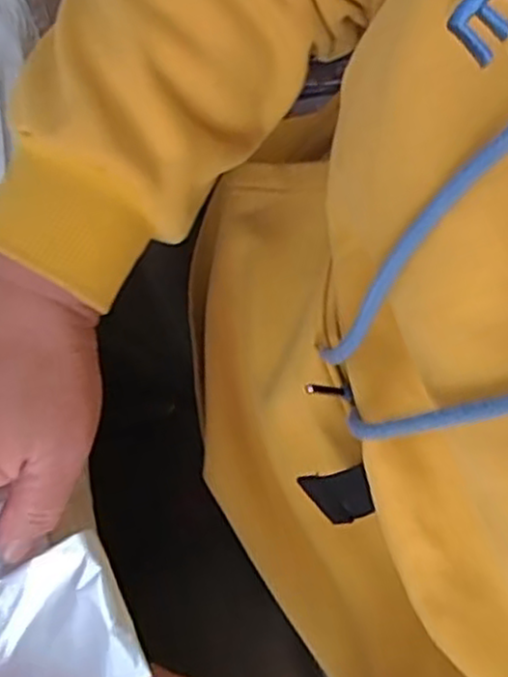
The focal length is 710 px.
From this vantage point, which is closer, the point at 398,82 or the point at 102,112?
the point at 398,82

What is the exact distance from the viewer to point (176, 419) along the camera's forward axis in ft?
2.72

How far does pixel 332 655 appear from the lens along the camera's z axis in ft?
1.15

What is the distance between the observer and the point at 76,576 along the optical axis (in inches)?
12.20

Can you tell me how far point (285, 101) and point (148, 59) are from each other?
0.08 meters

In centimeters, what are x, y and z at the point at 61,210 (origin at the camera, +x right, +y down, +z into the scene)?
(-8.1, -5.4, 28.9)

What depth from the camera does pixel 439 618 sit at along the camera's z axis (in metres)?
0.27

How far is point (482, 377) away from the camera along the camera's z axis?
216 mm

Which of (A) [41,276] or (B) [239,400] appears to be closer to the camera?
(A) [41,276]

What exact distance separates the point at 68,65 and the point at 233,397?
18.7 cm

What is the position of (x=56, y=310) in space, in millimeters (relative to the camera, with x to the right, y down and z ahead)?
(-82, -12, 291)

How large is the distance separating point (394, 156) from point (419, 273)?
39 mm

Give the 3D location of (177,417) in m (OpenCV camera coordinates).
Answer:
(-0.090, 0.089, 0.830)

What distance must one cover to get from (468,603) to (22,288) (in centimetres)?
20.4

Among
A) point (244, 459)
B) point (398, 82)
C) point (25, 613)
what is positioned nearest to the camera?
point (398, 82)

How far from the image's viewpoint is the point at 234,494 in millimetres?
370

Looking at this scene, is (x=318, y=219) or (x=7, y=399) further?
(x=318, y=219)

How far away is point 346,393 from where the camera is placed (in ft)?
1.05

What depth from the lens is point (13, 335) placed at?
0.937 ft

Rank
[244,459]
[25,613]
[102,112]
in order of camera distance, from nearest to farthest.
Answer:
1. [102,112]
2. [25,613]
3. [244,459]

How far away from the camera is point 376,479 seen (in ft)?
0.93

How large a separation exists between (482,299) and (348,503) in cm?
13.3

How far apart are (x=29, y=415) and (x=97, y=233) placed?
80 millimetres
